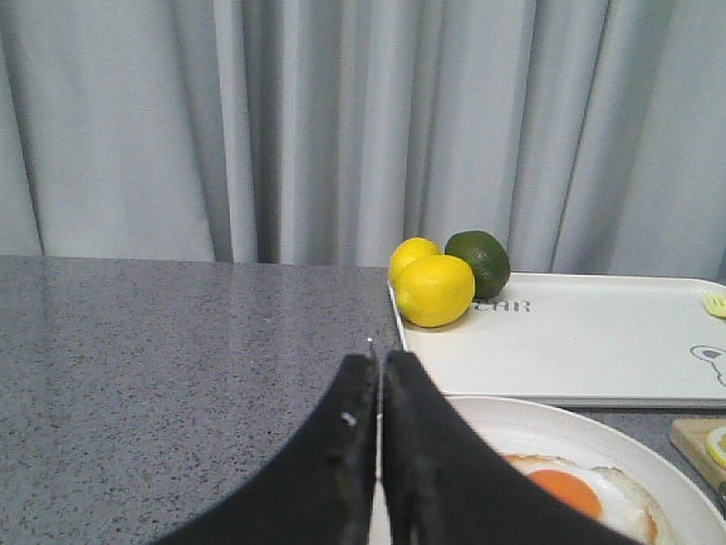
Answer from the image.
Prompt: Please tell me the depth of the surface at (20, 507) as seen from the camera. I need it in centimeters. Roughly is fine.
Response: Roughly 34 cm from the viewpoint.

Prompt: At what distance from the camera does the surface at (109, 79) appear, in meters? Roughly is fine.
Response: It's roughly 0.67 m from the lens.

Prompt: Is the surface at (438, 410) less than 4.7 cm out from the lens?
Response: No.

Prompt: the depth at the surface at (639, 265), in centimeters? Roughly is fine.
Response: That's 78 cm.

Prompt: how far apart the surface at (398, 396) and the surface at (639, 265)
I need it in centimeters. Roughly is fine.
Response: It's about 77 cm.

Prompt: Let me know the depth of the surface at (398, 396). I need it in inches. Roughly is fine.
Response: 4 in from the camera.

